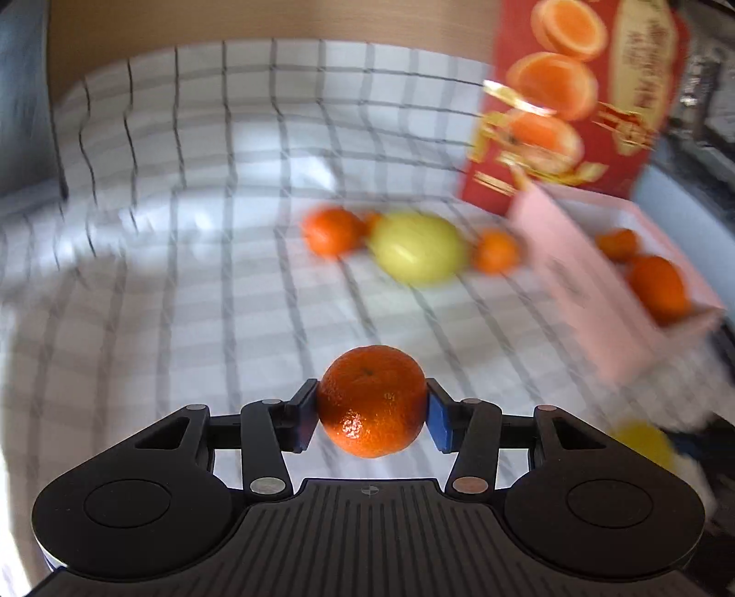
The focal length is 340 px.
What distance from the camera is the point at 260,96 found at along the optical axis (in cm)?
27.9

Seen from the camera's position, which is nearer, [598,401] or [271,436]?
[271,436]

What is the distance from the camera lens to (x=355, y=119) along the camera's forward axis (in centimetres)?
31.5

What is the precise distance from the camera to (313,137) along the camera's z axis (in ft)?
0.905

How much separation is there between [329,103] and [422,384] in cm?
29.9

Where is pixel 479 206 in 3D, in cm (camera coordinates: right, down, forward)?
(12.8, -11.0, 37.1)

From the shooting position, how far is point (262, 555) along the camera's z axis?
4.0 cm

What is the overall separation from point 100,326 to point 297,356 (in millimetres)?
152

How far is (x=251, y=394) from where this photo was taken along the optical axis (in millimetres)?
191

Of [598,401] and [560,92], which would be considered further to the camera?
[560,92]

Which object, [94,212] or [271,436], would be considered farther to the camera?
[94,212]

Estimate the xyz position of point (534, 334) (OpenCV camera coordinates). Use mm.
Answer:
(133, 25, 250)

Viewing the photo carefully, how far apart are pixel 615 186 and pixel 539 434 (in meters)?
0.395

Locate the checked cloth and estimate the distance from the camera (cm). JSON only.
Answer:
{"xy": [184, 299], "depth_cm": 23.2}

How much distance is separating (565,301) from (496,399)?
0.123 meters

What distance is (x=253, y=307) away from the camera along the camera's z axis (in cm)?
23.5

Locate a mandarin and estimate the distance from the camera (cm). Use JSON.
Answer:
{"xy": [371, 400], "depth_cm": 12.2}

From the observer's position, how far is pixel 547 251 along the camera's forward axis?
0.282 meters

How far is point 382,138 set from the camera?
31.7cm
